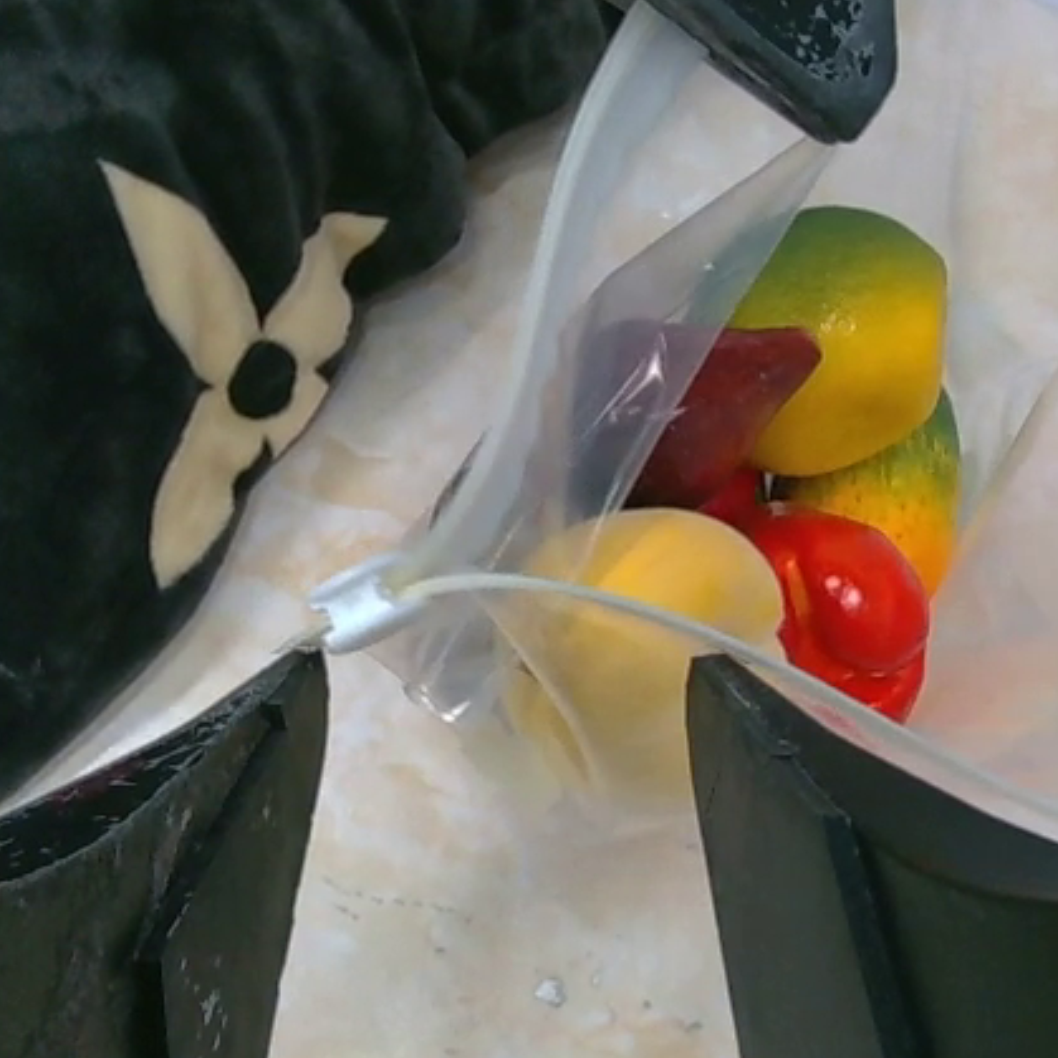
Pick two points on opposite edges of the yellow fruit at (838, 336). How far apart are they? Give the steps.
Physical span ≈ 6.9 cm
Edge pixels: (838, 208), (838, 468)
Apparent span = 468 − 208 = 260 px
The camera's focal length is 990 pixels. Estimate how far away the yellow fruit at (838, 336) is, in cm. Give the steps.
Distance = focal length × physical span ÷ apparent span = 990 × 6.9 ÷ 260 = 26.3 cm
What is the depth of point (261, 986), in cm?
11.5
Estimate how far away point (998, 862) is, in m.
0.078
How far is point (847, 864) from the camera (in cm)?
8.1
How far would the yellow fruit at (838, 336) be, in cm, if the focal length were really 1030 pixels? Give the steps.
Distance = focal length × physical span ÷ apparent span = 1030 × 6.9 ÷ 260 = 27.3 cm
